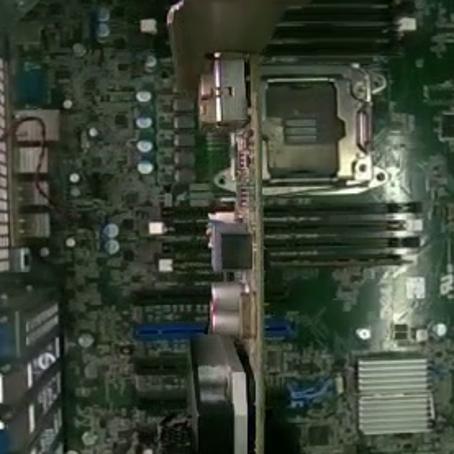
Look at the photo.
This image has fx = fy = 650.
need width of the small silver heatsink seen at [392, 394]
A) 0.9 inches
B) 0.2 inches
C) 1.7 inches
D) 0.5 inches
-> C
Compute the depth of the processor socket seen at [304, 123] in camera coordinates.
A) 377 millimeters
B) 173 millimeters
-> A
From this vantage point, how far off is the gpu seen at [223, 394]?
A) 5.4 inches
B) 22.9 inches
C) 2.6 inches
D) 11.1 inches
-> A
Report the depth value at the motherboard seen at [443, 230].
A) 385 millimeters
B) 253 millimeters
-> A
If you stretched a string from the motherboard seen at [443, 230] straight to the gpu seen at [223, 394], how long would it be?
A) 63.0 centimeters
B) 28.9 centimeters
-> B
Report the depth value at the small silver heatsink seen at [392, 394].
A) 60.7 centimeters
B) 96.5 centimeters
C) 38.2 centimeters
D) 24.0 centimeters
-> C
